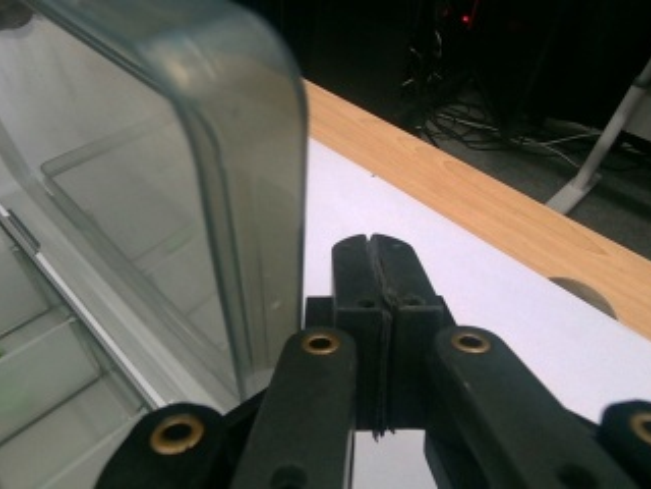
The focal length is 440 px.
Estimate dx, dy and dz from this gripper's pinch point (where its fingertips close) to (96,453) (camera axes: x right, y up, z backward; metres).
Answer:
(-0.081, -0.057, -0.025)

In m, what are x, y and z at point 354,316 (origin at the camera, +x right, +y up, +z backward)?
(0.005, -0.013, -0.079)

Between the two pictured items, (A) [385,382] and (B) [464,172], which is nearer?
(A) [385,382]

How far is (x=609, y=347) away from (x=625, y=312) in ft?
0.197

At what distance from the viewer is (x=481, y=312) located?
0.236 m

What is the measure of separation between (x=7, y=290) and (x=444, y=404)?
197mm

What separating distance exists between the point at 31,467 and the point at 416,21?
1.490m

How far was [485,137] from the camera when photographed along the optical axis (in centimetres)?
170.8

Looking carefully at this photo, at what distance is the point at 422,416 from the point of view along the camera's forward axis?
0.262 ft

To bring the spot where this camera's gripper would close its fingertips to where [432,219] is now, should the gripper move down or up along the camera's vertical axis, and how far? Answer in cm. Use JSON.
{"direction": "up", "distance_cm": 2.5}

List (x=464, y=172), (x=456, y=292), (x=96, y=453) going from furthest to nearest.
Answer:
(x=464, y=172), (x=456, y=292), (x=96, y=453)

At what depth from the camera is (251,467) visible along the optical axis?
4.9 centimetres

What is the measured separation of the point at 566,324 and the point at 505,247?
0.264 feet

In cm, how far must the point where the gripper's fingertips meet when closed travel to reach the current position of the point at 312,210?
17.2

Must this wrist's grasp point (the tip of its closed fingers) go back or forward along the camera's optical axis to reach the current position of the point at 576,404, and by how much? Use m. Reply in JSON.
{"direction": "forward", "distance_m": 0.091}

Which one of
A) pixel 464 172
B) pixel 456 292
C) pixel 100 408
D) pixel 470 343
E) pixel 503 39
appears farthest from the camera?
pixel 503 39

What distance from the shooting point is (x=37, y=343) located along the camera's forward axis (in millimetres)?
155

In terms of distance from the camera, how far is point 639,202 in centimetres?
148.5

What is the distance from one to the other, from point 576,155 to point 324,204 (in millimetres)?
1676

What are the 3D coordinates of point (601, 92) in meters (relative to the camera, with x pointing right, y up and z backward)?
(0.882, 0.485, -1.400)

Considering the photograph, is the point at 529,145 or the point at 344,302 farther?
the point at 529,145

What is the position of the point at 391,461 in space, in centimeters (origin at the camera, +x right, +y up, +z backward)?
(2.7, -8.8, -17.7)

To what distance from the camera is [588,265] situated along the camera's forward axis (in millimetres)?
300

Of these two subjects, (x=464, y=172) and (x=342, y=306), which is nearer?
(x=342, y=306)

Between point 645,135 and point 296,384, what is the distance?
1.629 meters

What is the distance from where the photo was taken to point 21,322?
0.202 m

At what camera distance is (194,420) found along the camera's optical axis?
0.190ft
